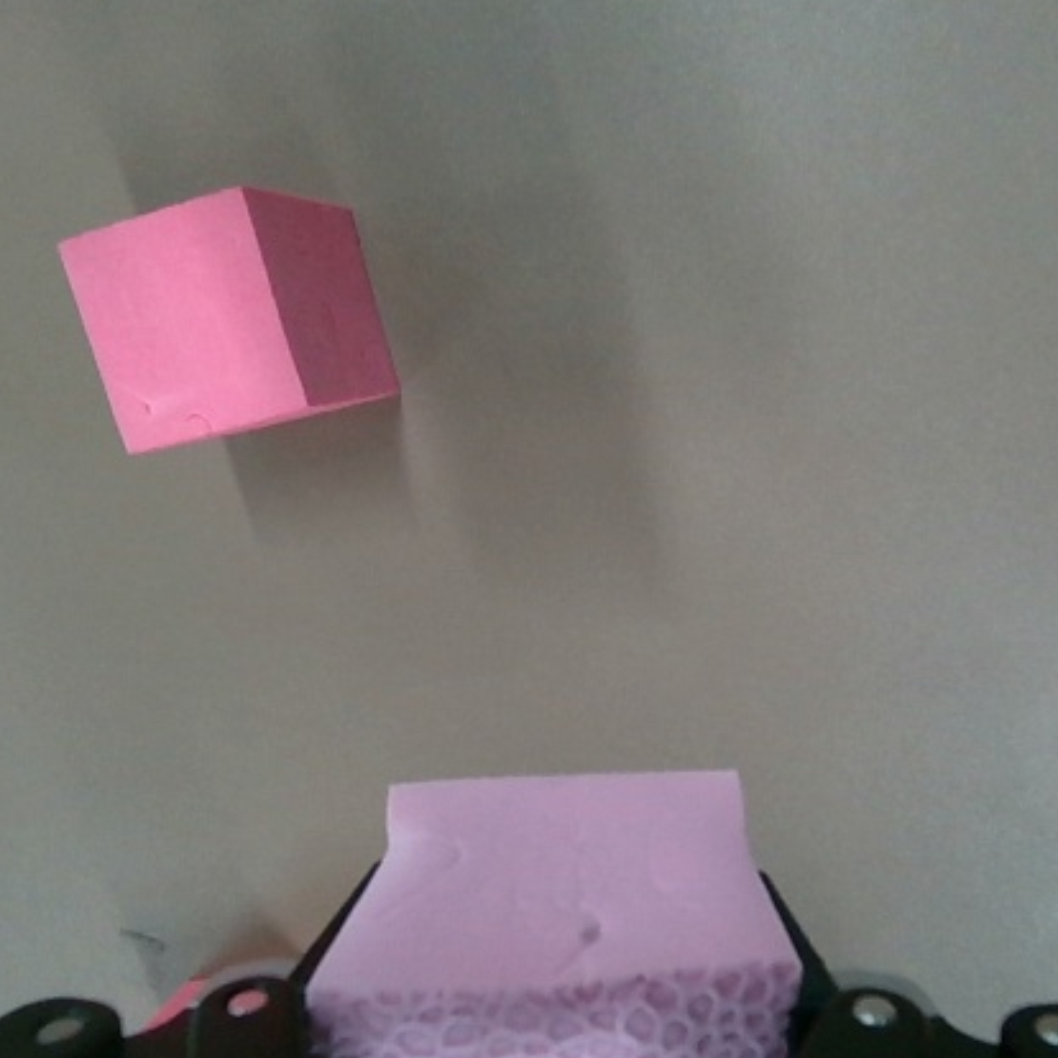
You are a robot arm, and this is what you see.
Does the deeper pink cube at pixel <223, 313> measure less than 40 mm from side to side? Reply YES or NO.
NO.
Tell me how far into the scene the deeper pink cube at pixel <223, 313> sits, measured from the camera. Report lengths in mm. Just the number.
261
